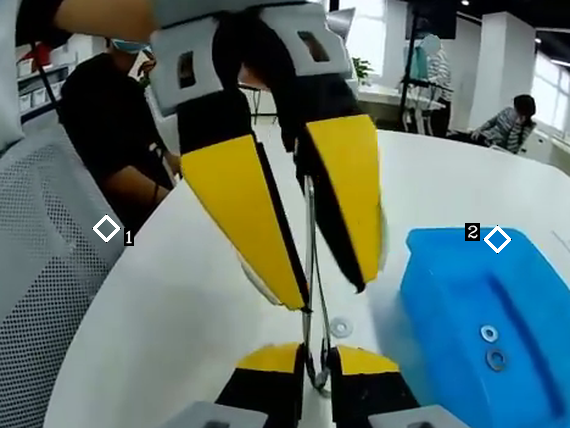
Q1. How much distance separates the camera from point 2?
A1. ~15.9 centimeters

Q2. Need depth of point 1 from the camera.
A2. ~22.7 centimeters

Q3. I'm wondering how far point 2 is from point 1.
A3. ~37.3 centimeters

